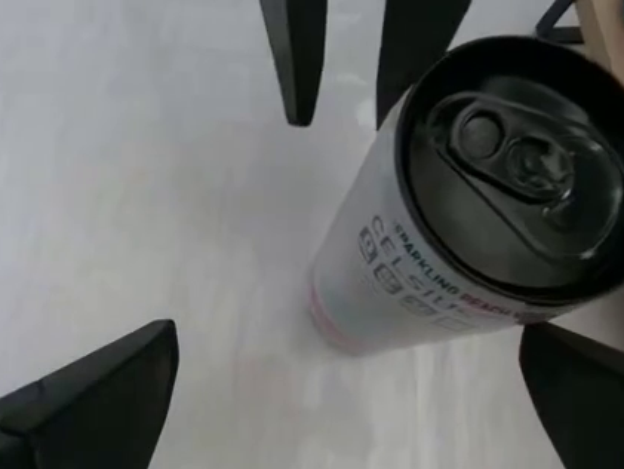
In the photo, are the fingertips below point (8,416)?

no

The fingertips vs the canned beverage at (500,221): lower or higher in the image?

lower

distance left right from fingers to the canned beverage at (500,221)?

right by 1.1 in

